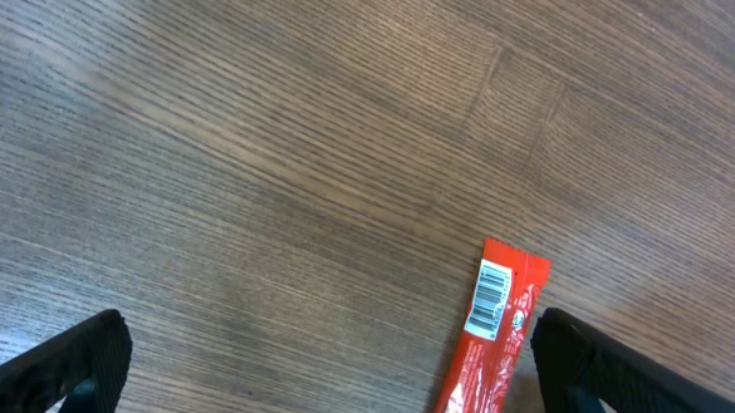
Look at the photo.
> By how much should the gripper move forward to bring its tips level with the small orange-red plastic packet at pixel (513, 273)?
77mm
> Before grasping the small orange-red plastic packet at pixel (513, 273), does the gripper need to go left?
no
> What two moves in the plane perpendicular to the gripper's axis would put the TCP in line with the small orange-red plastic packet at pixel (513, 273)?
right by 81mm; down by 43mm
